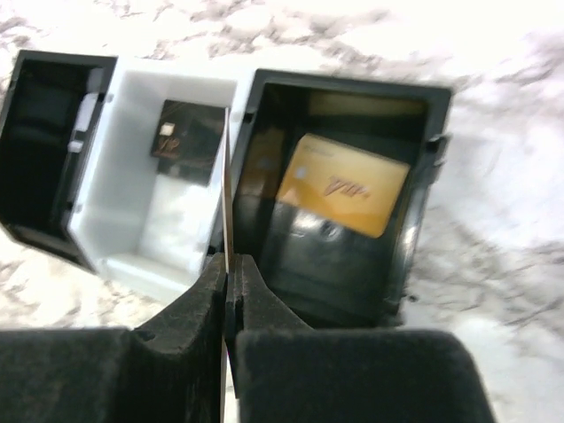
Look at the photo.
Question: Need depth of the point at (462,18) from the camera. In mm, please. A rough figure will do. Tell me briefly.
Answer: 295 millimeters.

Question: Distance of the point at (326,241) from camera < 380 millimeters? Yes or no?
Answer: Yes.

Question: please estimate depth for the point at (159,140)
In mm, please. A rough figure will do. Answer in a sentence.
Answer: That's 332 millimeters.

Question: Give an estimate of the distance between the point at (462,18) and the point at (534,221). In mm, please. A rough figure will do. Tell me briefly.
Answer: About 156 millimeters, straight-line.

Question: Kindly provide the distance between the point at (336,120) and the point at (326,241). In mm, please. A rough figure will do. Tell me briefly.
Answer: Close to 91 millimeters.

Question: Measure how far the point at (174,163) and the point at (535,245) are from each other. In mm, please. A rough figure will do. Answer in a sentence.
Answer: They're about 273 millimeters apart.

Question: What is the depth value of the point at (535,245), in mm? A rough figure will do. Tell me briefly.
Answer: Roughly 262 millimeters.

